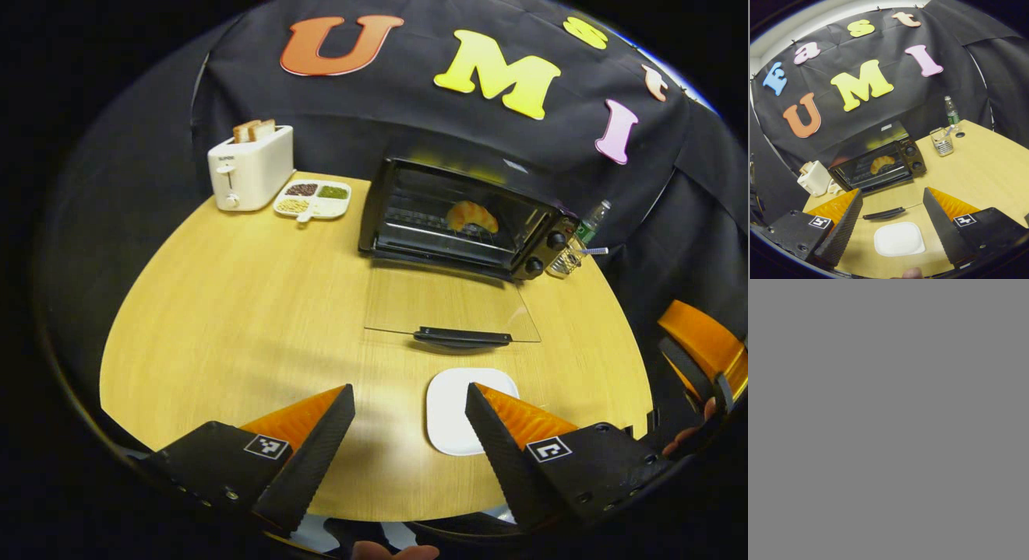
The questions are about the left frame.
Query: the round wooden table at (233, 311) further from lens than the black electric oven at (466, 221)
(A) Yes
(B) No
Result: B
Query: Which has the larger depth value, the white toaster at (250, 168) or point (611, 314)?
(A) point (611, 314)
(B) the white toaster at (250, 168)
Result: A
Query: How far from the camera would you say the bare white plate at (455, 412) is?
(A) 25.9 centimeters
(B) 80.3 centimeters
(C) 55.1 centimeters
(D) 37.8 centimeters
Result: A
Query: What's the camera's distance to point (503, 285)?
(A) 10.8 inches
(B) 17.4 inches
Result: B
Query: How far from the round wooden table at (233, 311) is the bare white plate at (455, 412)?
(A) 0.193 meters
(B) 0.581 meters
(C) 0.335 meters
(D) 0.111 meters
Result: C
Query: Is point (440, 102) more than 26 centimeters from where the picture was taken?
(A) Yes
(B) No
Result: A
